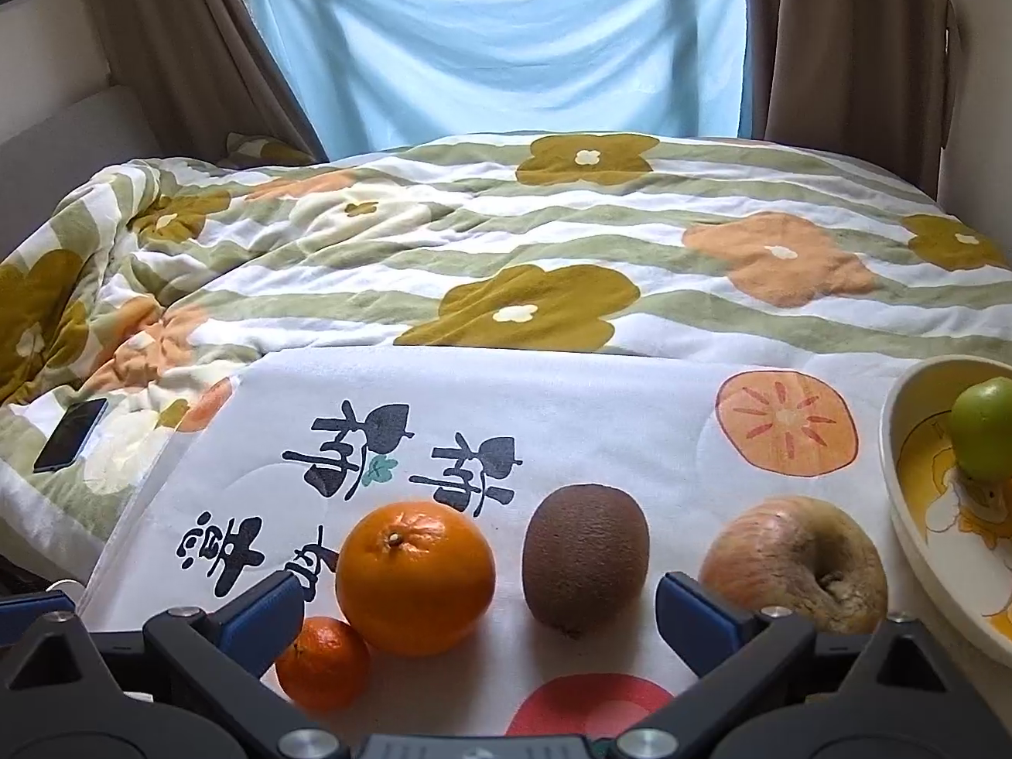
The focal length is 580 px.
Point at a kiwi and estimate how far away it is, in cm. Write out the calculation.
Position in the image: (585, 543)
Edge pixels: (522, 559), (648, 559)
Size in the image = 648 - 522 = 126 px
Physical size ≈ 4.7 cm
Distance = focal length · physical size / size in the image = 580 · 4.7 / 126 = 21.6 cm
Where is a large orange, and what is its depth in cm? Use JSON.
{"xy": [413, 581], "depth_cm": 19.3}
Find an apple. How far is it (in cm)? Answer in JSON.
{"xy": [800, 553], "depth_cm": 15.5}
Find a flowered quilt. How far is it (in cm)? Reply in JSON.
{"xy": [168, 274], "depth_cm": 89.1}
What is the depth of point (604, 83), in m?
1.241
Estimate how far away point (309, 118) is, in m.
1.423
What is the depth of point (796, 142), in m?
1.098
